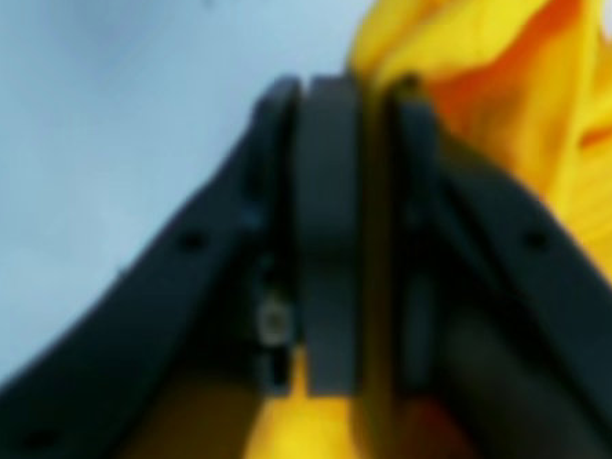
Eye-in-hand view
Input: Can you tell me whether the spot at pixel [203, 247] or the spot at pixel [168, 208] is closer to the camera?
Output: spot at pixel [203, 247]
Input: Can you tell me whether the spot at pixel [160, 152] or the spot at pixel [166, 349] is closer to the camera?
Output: spot at pixel [166, 349]
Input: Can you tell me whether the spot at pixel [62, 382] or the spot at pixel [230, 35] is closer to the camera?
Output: spot at pixel [62, 382]
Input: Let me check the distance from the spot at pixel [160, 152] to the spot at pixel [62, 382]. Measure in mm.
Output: 226
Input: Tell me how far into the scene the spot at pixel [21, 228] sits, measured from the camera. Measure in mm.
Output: 301
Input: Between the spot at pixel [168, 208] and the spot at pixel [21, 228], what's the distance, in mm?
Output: 63
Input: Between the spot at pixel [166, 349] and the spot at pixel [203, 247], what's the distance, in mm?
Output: 18
